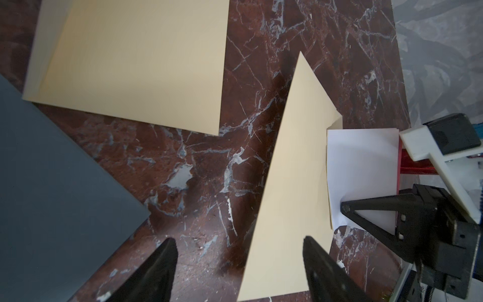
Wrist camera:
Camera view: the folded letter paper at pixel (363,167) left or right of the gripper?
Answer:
right
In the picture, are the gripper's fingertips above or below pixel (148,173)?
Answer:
below
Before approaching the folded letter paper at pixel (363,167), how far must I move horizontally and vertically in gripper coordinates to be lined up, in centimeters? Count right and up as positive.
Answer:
(15.5, -2.7)
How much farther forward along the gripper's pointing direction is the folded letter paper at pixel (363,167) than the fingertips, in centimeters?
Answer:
12.0
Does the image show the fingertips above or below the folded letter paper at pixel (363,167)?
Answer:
below
